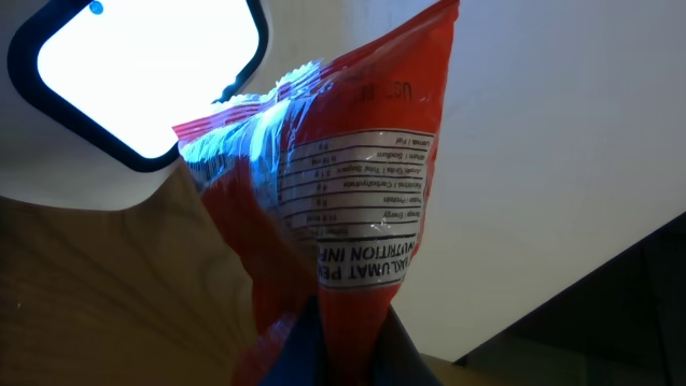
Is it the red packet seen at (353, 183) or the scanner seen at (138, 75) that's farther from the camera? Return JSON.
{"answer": "scanner"}
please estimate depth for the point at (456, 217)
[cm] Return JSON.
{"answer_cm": 41.1}
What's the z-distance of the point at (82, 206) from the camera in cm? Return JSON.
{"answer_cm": 14.0}
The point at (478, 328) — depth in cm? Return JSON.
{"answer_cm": 61.7}
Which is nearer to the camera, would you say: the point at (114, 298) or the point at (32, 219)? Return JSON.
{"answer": "point at (32, 219)"}
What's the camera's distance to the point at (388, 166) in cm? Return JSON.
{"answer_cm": 6.9}
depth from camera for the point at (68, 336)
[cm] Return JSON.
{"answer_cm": 20.0}
